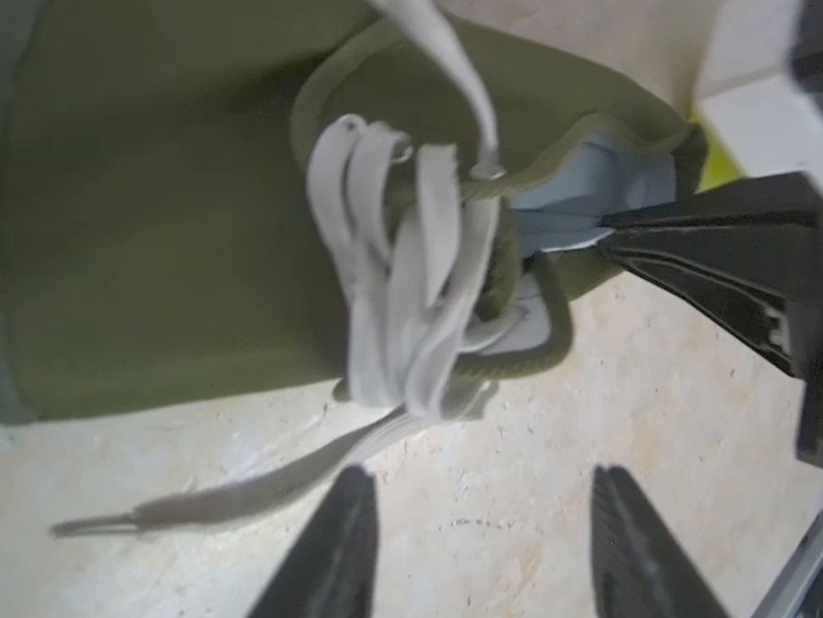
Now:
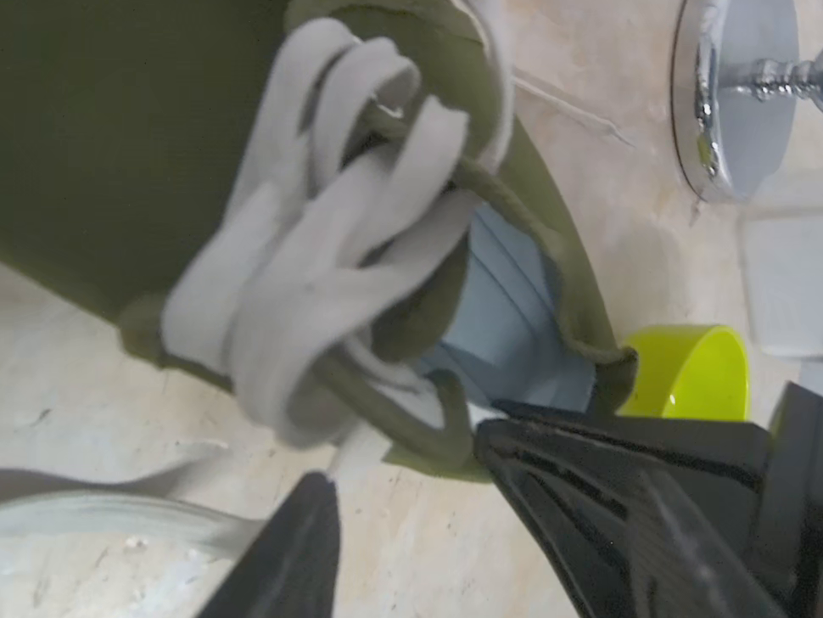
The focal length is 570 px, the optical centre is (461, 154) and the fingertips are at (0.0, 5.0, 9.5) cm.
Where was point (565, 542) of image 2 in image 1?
[695, 292]
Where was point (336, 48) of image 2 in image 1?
[342, 163]
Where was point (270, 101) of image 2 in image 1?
[324, 227]
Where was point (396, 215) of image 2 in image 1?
[442, 256]
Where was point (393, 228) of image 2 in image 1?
[446, 267]
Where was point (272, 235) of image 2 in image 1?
[378, 321]
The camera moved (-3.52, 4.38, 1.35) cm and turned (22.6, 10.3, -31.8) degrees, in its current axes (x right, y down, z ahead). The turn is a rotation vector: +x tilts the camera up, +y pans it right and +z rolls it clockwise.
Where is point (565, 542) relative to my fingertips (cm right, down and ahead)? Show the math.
Same point in image 1: (695, 292)
Lens distortion: small
With the camera's turn undone = (695, 292) rotated by (-22.6, -10.3, 31.8) degrees = (432, 650)
Shift in x = 432 - 565 = -133 px
Pixels from centre = 432 - 461 = -29 px
Depth = (focal length * move right - pixels from centre * move ahead) / shift = (570 * (-3.52) - (-29) * 1.35) / (-133) = (-2006.4 - (-39.15)) / (-133) = -1967.25 / (-133) = 14.8 cm
Right of the camera ≈ 2.7 cm
Down from the camera ≈ 9.4 cm
From the fingertips = (right, down, depth) - fingertips = (2.7, 9.4, 14.8) - (0.0, 5.0, 9.5) = (2.7, 4.4, 5.3) cm
Between the fingers? no
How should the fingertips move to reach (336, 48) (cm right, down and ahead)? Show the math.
Same point in image 1: (342, 163)
Lens distortion: small
With the camera's turn undone = (342, 163) rotated by (-22.6, -10.3, 31.8) degrees = (171, 291)
Shift in y = 291 - 48 = 243 px
Pixels from centre = 291 - 154 = 137 px
Depth = (focal length * move down - pixels from centre * move ahead) / shift = (570 * 4.38 - 137 * 1.35) / 243 = (2496.6 - 184.95) / 243 = 2311.65 / 243 = 9.5 cm
Right of the camera = (x - centre x) * depth / focal length = (336 - 461) * 9.5 / 570 = -2.1 cm
Down from the camera = (y - centre y) * depth / focal length = (48 - 154) * 9.5 / 570 = -1.8 cm
From the fingertips = (right, down, depth) - fingertips = (-2.1, -1.8, 9.5) - (0.0, 5.0, 9.5) = (-2.1, -6.8, 0.0) cm
Between the fingers? no
